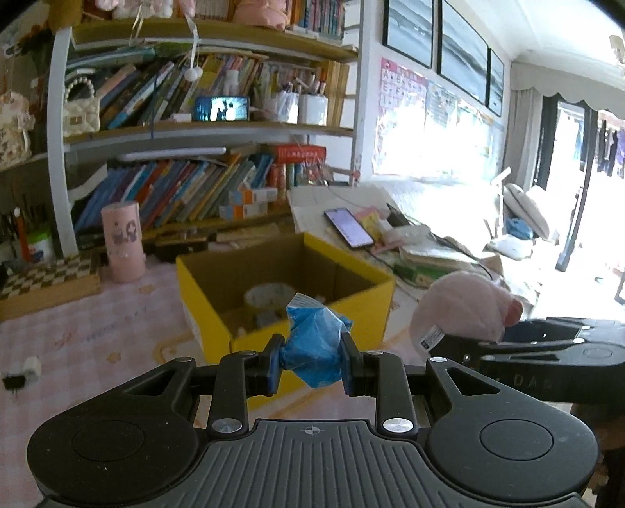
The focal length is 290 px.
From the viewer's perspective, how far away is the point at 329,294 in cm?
50.4

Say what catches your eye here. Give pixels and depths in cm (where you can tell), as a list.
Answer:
- checkered wooden box [51,279]
- pink pig [465,309]: 17.6 cm
- phone [349,228]: 76.5 cm
- yellow cardboard box [352,309]
- pale round container [270,295]: 48.0 cm
- crumpled blue wrapper [313,336]: 13.5 cm

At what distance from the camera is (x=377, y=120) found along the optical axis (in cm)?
139.1

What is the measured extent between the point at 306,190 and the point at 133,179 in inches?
19.98

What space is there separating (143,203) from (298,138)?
721 millimetres

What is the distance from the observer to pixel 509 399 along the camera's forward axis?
6.1 centimetres

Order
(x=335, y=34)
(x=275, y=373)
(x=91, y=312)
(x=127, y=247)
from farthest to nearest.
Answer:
(x=335, y=34)
(x=127, y=247)
(x=91, y=312)
(x=275, y=373)

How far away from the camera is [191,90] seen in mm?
646

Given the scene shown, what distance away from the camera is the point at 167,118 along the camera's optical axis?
2.061 feet

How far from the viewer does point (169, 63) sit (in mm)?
533

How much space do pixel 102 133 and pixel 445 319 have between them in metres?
0.755

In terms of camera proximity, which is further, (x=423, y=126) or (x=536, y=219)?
(x=536, y=219)

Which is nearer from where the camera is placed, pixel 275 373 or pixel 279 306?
pixel 275 373

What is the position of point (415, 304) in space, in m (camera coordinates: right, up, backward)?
(0.202, -0.069, -0.554)

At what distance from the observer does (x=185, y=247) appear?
2.102 feet

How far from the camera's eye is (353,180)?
102.9 cm

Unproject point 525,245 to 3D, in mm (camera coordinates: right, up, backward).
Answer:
(1773, 205, -1983)

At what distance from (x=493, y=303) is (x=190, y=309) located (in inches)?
14.72
